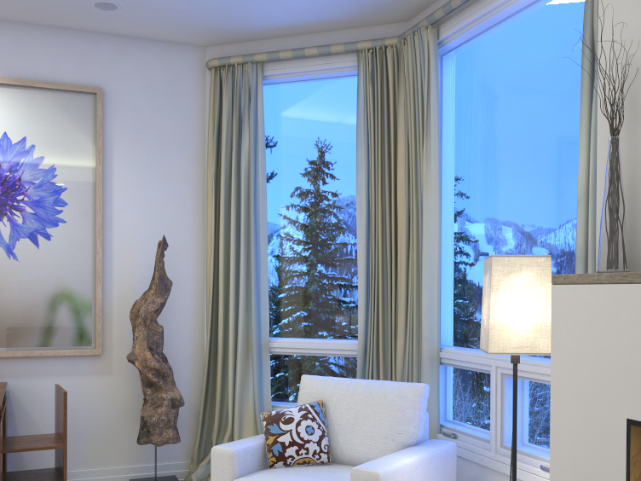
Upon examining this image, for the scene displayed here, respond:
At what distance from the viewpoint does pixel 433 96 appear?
3.67 m

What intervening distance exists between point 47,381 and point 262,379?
1151 mm

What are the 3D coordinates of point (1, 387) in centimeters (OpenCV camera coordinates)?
(-159, 73, 376)

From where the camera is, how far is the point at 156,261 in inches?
163

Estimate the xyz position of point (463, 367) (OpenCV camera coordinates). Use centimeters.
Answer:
(66, 58, 341)

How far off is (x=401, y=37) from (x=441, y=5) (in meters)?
0.28

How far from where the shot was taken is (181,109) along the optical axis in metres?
4.43

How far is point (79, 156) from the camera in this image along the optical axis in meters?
4.20

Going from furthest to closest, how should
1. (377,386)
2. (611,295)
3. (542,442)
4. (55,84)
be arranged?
(55,84) → (377,386) → (542,442) → (611,295)

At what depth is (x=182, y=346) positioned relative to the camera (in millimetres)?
4339

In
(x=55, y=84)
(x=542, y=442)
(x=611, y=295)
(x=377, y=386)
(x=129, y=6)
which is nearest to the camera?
(x=611, y=295)

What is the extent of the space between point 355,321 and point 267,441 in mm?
1149

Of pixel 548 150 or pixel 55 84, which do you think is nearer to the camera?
pixel 548 150

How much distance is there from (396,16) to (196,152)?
4.47ft

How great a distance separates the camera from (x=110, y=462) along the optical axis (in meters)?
4.15

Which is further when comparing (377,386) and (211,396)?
(211,396)

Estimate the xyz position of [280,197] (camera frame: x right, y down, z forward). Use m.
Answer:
(-0.23, -0.24, 4.34)

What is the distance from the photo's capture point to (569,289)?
1.99 metres

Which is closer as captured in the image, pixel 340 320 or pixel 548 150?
pixel 548 150

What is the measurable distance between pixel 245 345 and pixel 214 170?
3.29 feet

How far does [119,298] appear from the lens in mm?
4234

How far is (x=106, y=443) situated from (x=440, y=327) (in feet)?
6.43

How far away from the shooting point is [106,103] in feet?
14.1
